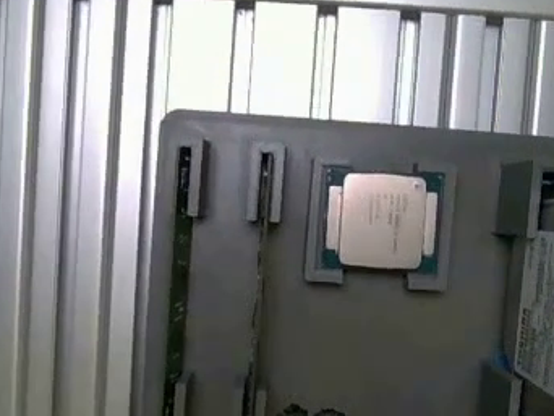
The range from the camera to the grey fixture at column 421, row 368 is 30.0 centimeters.
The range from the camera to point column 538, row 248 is 26.4 centimeters.
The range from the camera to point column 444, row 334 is 30.1 centimeters.
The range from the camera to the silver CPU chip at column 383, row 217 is 28.7 centimeters.
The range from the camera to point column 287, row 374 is 30.0 centimeters.
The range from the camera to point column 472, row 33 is 31.2 centimeters.
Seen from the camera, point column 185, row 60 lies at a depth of 31.0 centimeters.
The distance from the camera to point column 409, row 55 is 31.3 centimeters.
